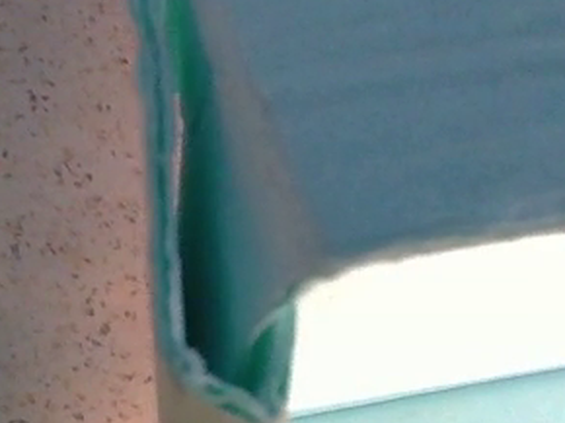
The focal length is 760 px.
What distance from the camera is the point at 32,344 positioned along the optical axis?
7.94 inches

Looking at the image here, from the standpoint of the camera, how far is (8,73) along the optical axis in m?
0.210

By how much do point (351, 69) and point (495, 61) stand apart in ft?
0.035

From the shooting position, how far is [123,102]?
0.237m

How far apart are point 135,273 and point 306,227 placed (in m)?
0.189

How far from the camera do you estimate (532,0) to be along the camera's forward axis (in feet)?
0.203

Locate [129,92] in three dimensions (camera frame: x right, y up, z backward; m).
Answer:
(-0.049, 0.038, -0.240)

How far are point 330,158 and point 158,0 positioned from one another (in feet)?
0.081

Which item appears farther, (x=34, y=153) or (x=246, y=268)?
(x=34, y=153)

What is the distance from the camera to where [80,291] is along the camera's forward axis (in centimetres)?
21.5

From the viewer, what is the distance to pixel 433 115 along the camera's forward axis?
0.053m

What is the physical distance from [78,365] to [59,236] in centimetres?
3.7

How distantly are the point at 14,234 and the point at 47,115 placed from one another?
0.123ft

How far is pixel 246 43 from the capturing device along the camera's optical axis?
0.056 meters

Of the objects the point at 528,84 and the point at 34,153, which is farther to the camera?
the point at 34,153

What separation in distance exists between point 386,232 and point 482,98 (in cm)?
1.4

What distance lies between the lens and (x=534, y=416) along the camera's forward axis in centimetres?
15.0

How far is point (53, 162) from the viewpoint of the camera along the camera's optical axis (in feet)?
0.708

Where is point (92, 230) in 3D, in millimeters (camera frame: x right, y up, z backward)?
(-57, -6, -221)

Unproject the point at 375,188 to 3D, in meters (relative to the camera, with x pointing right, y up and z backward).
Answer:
(0.006, 0.001, -0.049)
